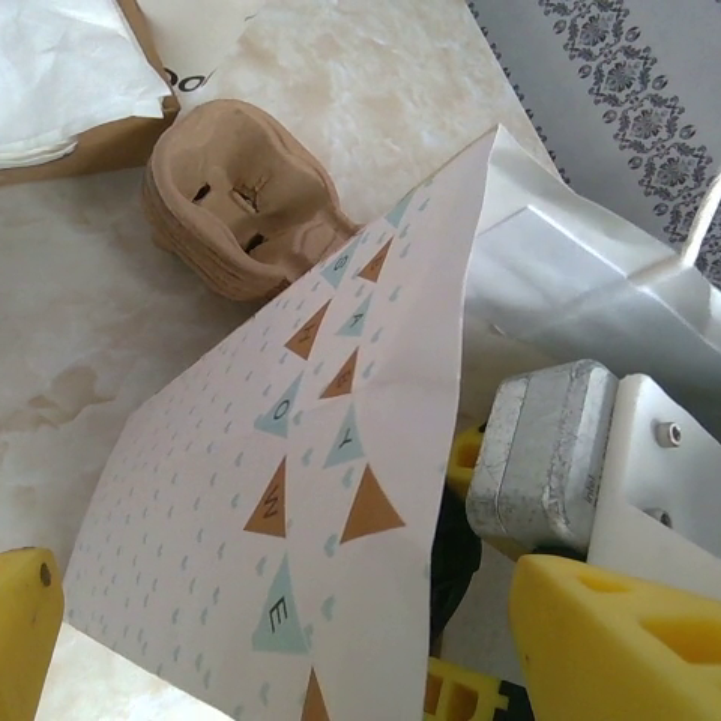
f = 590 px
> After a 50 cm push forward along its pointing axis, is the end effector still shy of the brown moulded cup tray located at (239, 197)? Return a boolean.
false
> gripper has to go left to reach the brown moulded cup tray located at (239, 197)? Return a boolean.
true
